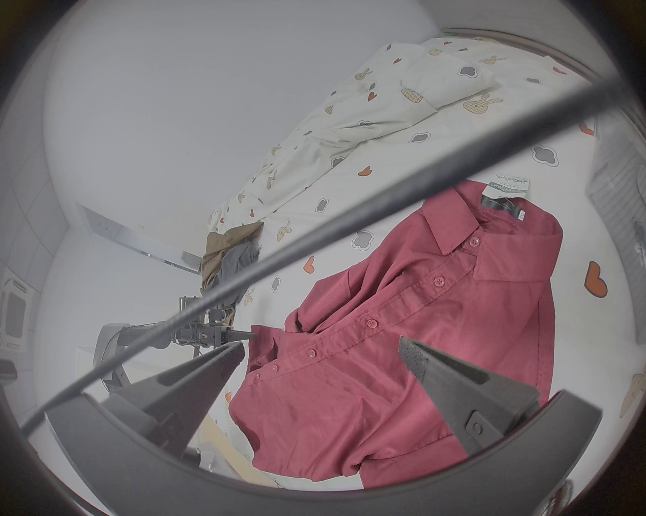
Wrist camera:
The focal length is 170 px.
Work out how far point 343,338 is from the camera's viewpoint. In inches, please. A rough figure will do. about 8 in
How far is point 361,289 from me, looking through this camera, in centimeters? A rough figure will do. about 23 cm
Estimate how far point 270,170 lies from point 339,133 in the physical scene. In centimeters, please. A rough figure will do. about 43 cm
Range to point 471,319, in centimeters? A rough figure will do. about 14 cm
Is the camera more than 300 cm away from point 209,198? no
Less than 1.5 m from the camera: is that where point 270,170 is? yes
